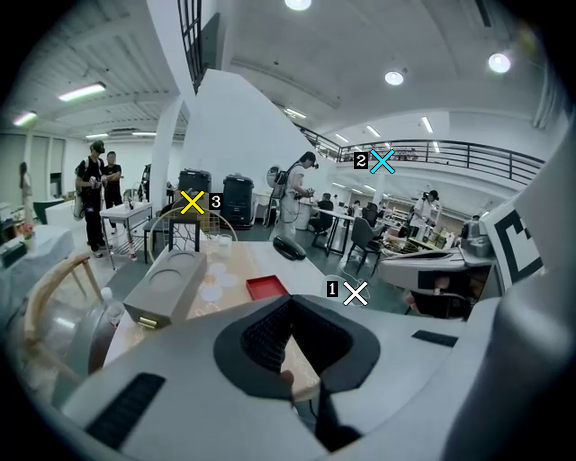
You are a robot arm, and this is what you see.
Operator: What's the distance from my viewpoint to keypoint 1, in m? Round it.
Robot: 1.4
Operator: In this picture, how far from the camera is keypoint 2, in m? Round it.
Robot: 3.9
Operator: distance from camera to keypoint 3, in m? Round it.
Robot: 1.8
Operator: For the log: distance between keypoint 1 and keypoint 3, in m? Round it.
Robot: 2.6
